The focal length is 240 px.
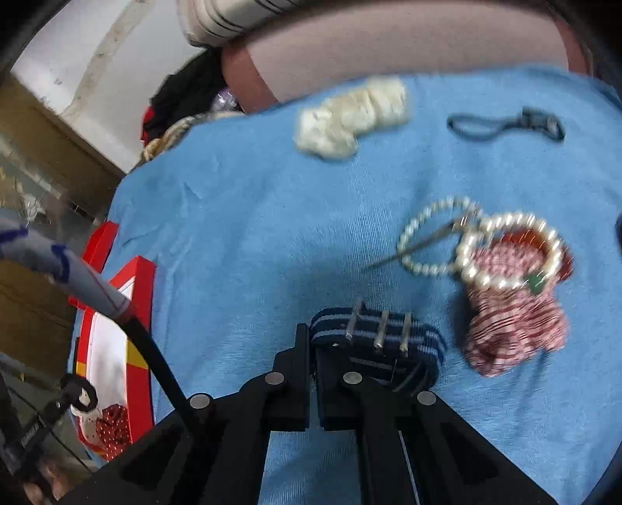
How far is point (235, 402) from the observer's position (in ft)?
0.21

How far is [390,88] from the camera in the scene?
17.5 centimetres

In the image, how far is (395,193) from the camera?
6.49 inches

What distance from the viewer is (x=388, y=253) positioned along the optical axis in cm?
14.8

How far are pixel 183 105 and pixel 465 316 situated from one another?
685mm

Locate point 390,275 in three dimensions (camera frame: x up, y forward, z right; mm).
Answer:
(-5, 142, 52)

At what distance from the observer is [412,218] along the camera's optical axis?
15.0cm

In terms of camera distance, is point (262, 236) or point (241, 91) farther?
point (241, 91)

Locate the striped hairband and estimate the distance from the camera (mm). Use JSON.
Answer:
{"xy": [373, 334], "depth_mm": 94}

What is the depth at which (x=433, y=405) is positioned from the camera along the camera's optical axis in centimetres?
6.0

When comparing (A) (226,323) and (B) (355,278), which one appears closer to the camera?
(B) (355,278)

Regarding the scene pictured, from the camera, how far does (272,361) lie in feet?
0.50

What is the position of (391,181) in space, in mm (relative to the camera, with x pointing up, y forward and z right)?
(68, 171, 66)

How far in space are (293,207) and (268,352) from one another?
12.2 cm

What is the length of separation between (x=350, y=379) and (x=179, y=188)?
0.38 m

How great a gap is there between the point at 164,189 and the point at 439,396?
0.50 metres

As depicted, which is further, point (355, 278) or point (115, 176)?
point (115, 176)

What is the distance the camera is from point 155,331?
22.3cm
